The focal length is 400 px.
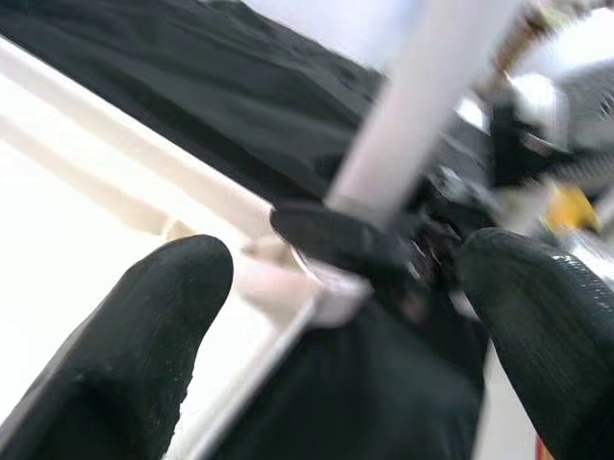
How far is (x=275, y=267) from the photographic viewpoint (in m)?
0.193

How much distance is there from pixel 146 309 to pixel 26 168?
192mm

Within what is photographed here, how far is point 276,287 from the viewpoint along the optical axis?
0.635 feet

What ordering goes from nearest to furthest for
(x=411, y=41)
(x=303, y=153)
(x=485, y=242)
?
(x=485, y=242) < (x=411, y=41) < (x=303, y=153)

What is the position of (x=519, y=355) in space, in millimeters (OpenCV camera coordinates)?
(40, 24, 74)

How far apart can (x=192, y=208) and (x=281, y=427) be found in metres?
0.127

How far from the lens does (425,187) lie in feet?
0.625

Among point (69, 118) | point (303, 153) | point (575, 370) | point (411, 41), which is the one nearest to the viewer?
point (575, 370)

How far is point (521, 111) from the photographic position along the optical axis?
0.560 ft

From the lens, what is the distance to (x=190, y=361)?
7.7cm

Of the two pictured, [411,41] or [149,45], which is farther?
[149,45]

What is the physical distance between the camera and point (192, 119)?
31.8cm

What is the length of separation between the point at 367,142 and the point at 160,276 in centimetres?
13.1

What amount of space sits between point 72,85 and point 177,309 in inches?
10.16

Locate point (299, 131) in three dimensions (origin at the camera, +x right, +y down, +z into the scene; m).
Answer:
(-0.007, -0.090, 0.363)

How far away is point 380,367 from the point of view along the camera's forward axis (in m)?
0.205

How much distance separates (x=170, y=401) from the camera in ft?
0.226

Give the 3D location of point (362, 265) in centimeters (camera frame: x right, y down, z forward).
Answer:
(2.5, 1.6, 17.5)

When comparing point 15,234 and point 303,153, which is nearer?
point 15,234

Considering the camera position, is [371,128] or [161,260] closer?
[161,260]

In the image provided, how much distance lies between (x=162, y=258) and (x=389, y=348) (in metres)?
0.168

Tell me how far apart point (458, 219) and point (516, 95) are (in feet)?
0.199

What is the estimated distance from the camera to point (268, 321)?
0.621ft
